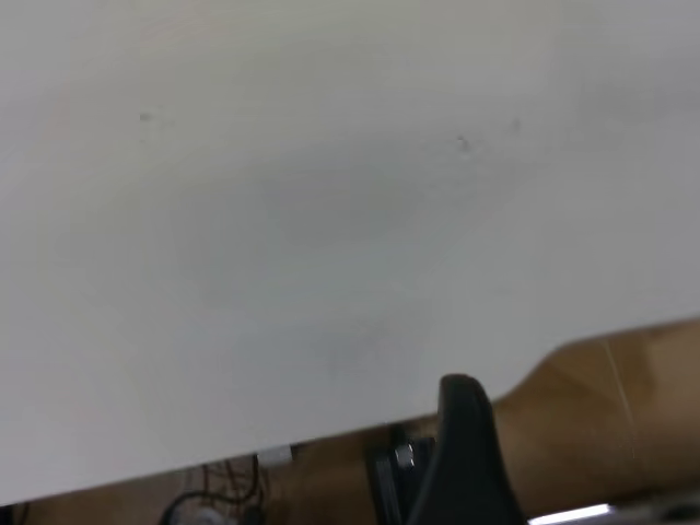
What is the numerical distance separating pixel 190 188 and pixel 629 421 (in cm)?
102.9

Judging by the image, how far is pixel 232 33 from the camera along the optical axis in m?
0.45

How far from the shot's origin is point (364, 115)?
43.8cm

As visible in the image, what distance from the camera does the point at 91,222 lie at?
427mm

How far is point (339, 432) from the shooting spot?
0.40 metres

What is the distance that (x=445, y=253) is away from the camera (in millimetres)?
416

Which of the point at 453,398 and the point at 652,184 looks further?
the point at 652,184

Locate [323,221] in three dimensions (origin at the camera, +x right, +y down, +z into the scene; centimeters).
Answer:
(-2.2, -3.1, 42.4)

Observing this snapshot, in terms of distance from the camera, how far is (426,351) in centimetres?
40.4

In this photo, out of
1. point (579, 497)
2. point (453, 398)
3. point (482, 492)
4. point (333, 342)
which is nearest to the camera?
point (482, 492)

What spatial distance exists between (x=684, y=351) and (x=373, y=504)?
62.5cm

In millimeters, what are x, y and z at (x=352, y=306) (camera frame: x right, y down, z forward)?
(-3, 22, 411)

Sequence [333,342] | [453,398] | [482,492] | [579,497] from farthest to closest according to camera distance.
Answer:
[579,497] > [333,342] > [453,398] > [482,492]

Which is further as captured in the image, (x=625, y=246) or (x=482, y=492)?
(x=625, y=246)

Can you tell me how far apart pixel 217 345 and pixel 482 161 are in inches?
7.98

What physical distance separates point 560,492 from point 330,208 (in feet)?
3.12

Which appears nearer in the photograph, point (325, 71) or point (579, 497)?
point (325, 71)

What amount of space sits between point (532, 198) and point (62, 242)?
0.30 m

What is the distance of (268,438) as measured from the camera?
0.40 meters

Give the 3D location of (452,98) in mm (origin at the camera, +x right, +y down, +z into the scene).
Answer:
(62, -112, 438)

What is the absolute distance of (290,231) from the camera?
0.42 meters

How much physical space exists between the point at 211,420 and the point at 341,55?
25.0 cm

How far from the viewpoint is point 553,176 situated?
42.4 cm
